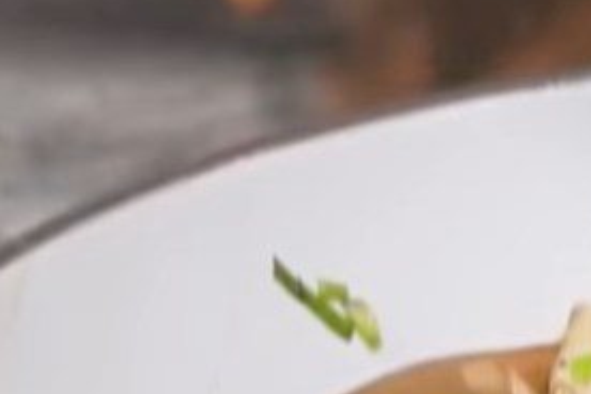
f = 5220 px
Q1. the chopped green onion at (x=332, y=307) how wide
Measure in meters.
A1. ~0.007 metres.

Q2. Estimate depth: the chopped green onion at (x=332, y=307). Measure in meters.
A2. ~0.827 metres.

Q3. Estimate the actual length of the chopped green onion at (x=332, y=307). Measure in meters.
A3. ~0.020 metres.

